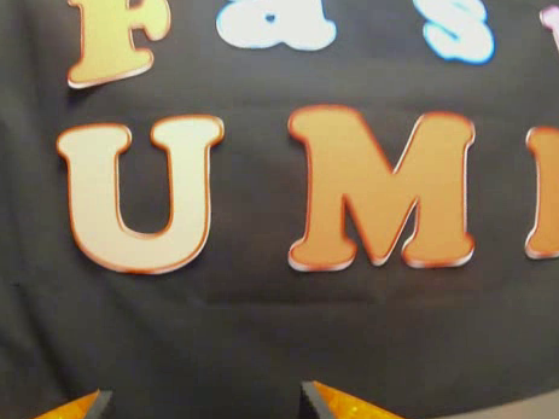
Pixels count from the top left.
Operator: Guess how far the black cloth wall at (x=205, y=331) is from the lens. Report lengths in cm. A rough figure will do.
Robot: 54 cm or so.
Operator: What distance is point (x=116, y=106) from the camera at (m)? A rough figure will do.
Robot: 0.52 m, roughly.
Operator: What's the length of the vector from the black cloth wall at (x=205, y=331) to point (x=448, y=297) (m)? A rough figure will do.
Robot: ~0.36 m
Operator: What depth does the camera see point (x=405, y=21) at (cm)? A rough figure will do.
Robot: Approximately 54 cm.
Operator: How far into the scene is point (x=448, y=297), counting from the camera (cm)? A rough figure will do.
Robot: Estimated at 54 cm.
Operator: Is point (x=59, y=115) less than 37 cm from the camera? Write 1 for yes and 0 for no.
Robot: 0
